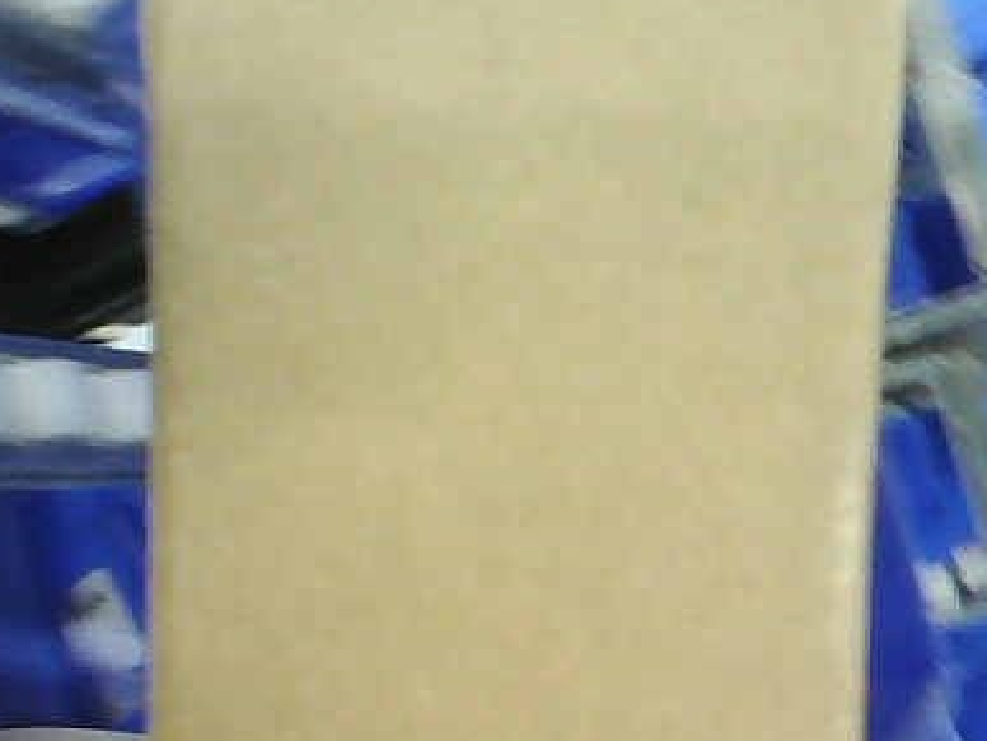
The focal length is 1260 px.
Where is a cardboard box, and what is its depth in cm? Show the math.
Position in the image: (507, 487)
Endpoints: (153, 588), (866, 588)
Span in the image = 866 - 153 = 713 px
Physical span ≈ 5.5 cm
Depth = focal length · physical span / span in the image = 1260 · 5.5 / 713 = 9.7 cm
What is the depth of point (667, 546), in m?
0.095
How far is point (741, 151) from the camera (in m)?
0.094
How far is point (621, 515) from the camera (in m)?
0.095
